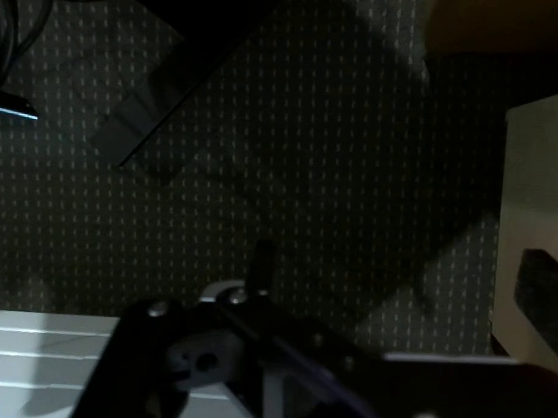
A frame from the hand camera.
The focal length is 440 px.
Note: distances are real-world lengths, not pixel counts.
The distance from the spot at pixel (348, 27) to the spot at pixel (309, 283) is 49.3 centimeters.
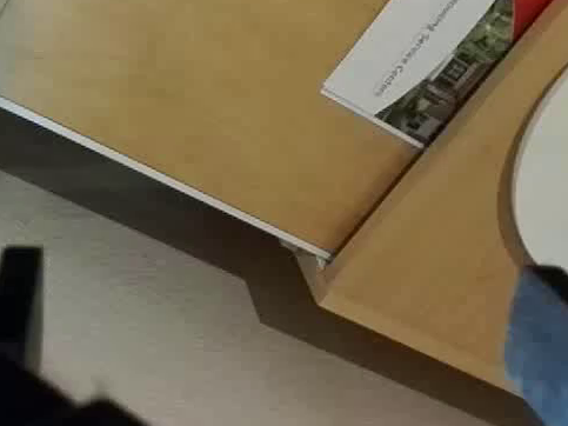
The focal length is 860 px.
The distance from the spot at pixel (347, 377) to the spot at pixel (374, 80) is 38.4 centimeters.
